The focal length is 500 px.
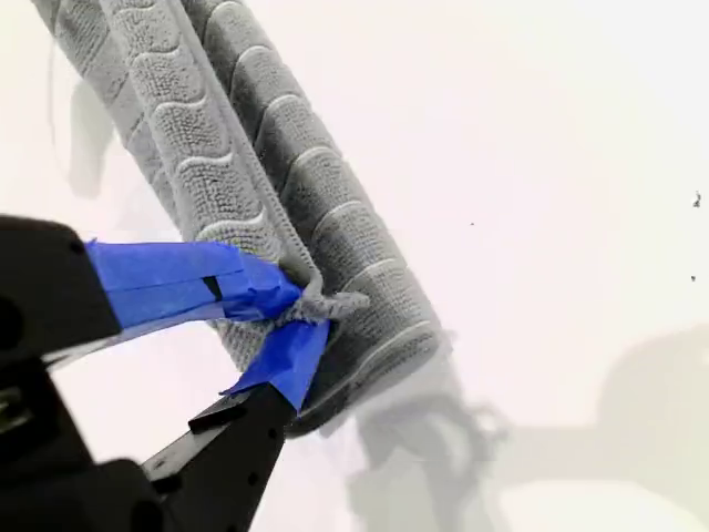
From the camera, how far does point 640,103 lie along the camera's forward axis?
0.471 ft

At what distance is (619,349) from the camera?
14.7cm

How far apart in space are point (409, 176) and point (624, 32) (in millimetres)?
77

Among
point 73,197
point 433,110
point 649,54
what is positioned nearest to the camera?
point 649,54

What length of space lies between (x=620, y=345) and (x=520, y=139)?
0.070 metres

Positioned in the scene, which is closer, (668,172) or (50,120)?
(668,172)

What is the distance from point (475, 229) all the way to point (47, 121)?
25.4 centimetres

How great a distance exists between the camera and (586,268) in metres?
0.153

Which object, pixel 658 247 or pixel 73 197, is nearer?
pixel 658 247

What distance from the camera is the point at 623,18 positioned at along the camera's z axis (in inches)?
5.65

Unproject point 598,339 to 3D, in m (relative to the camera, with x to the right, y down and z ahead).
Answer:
(0.072, 0.022, 0.150)

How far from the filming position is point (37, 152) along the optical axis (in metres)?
0.291

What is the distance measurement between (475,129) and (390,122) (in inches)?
1.27

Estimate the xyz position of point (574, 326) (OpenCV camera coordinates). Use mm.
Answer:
(66, 19, 153)

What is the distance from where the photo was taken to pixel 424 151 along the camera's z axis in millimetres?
178

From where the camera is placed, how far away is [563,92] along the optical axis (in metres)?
0.154

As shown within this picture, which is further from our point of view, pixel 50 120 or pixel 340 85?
pixel 50 120

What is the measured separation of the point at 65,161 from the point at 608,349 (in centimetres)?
28.2

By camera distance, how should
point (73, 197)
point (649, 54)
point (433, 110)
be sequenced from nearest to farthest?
point (649, 54) → point (433, 110) → point (73, 197)

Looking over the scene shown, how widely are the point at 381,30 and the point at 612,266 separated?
0.113 meters

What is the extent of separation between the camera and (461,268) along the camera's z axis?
17.0 centimetres

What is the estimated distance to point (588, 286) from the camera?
0.153m

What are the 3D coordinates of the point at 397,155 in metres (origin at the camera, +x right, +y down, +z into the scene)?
(0.014, -0.040, 0.183)
